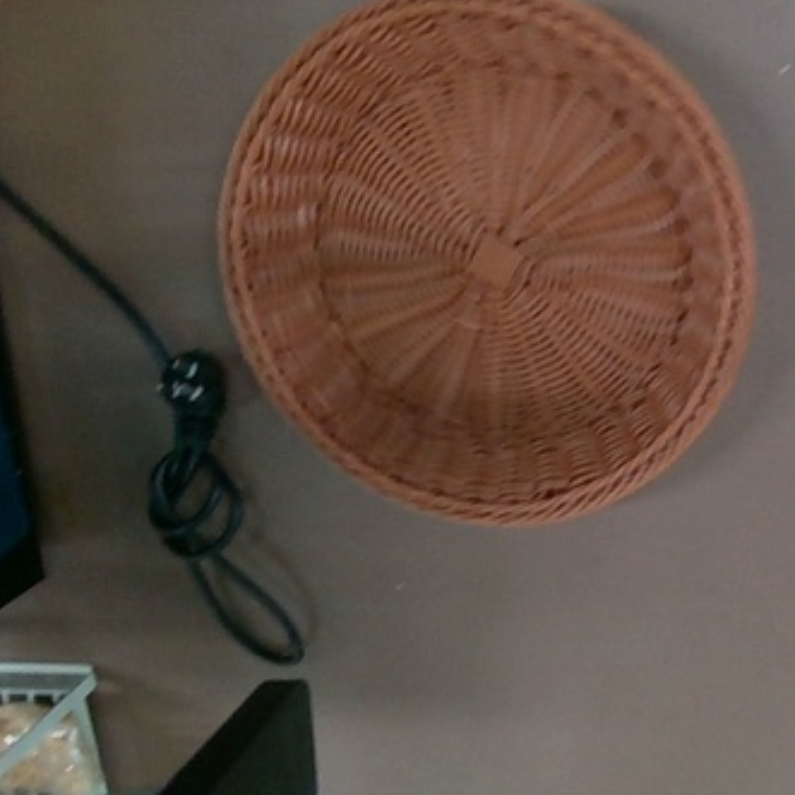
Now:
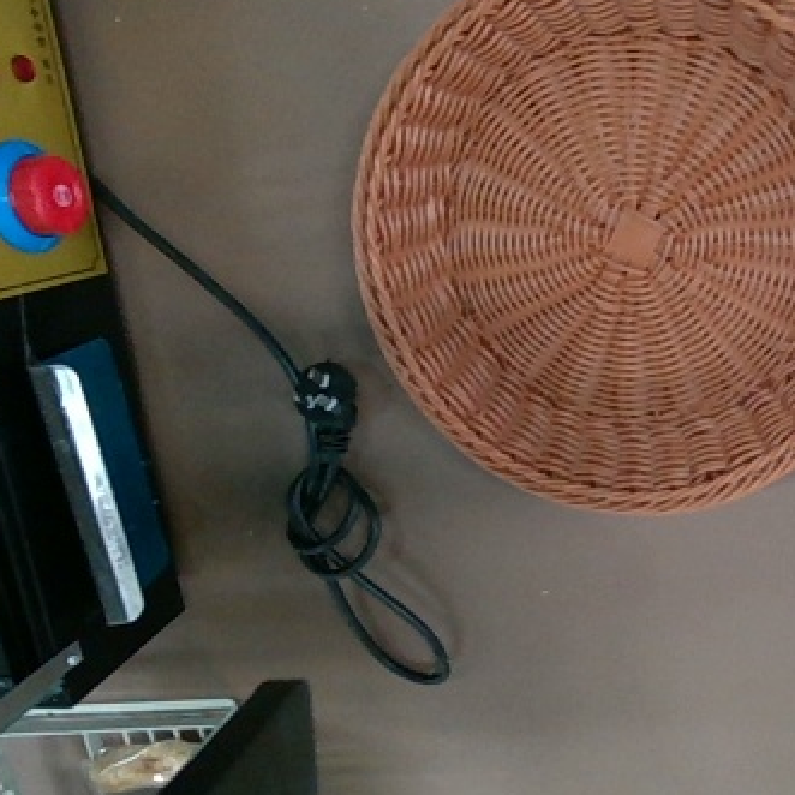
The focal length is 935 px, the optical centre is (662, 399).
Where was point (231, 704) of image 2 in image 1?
[89, 673]
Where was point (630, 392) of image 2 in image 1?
[484, 407]
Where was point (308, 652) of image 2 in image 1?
[164, 625]
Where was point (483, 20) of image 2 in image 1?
[354, 43]
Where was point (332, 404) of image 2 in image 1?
[197, 393]
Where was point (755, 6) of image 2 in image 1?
[611, 59]
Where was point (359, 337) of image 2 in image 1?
[228, 330]
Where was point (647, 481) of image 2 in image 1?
[492, 493]
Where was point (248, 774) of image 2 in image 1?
on the gripper
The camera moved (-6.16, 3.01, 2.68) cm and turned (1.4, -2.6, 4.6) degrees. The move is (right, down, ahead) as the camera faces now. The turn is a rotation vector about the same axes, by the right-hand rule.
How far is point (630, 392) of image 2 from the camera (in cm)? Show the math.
Match in image 1: (484, 407)
Lens distortion: small
Without the rotation = (484, 407) rotated by (-1.4, 2.6, -4.6) degrees = (530, 442)
Shift in x = 530 - 630 = -100 px
Pixels from centre = 530 - 662 = -132 px
Depth = (focal length * move right - pixels from centre * move ahead) / shift = (935 * (-6.16) - (-132) * 2.68) / (-100) = (-5759.6 - (-353.76)) / (-100) = -5405.84 / (-100) = 54.1 cm
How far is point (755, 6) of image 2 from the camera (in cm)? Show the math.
Match in image 1: (611, 59)
Lens distortion: small
Without the rotation = (611, 59) rotated by (-1.4, 2.6, -4.6) degrees = (628, 89)
Shift in x = 628 - 755 = -127 px
Pixels from centre = 628 - 662 = -34 px
Depth = (focal length * move right - pixels from centre * move ahead) / shift = (935 * (-6.16) - (-34) * 2.68) / (-127) = (-5759.6 - (-91.12)) / (-127) = -5668.48 / (-127) = 44.6 cm
